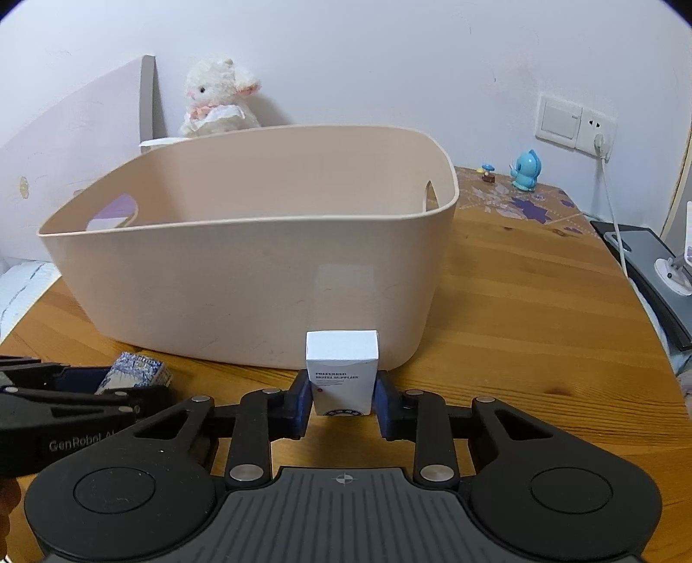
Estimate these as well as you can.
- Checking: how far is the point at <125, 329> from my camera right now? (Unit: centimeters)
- 19.6 cm
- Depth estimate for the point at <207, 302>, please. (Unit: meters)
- 0.159 m
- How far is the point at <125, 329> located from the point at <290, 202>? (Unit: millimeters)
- 211 mm
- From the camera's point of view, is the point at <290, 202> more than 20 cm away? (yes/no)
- yes
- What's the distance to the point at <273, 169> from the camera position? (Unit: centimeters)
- 30.9 cm
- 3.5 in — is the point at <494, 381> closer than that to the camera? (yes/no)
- no
